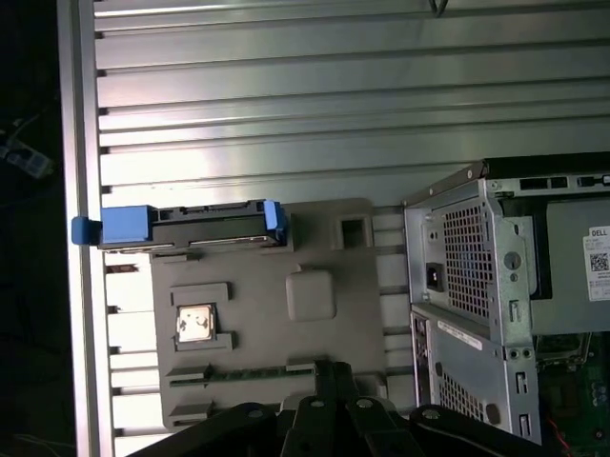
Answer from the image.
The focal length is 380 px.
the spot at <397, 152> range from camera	14.9 inches.
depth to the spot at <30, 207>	45.5 inches.
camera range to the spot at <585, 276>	8.5 inches.
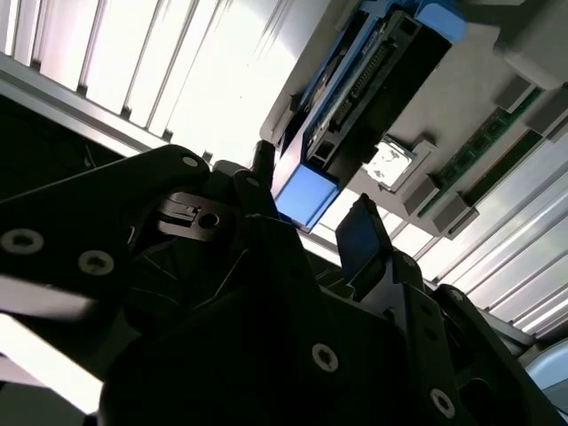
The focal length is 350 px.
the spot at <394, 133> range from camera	11.6 inches.
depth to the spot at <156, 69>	11.3 inches.
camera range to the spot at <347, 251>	5.6 inches.
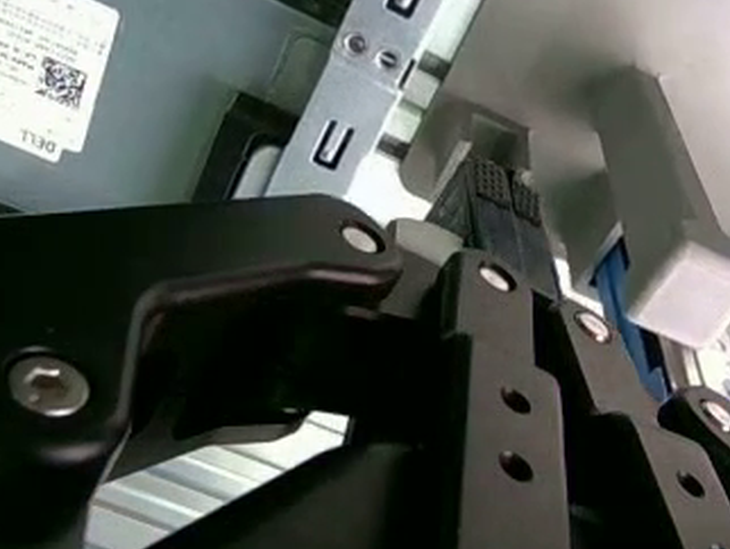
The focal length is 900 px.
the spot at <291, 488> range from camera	3.2 inches.
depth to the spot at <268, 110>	8.0 inches.
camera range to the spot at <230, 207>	4.3 inches.
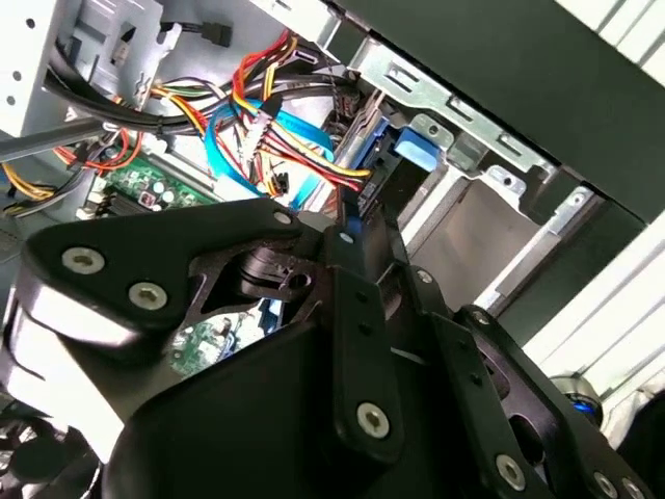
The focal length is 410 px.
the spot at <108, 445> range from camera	2.6 inches.
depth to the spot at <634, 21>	10.6 inches.
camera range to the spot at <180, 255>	3.2 inches.
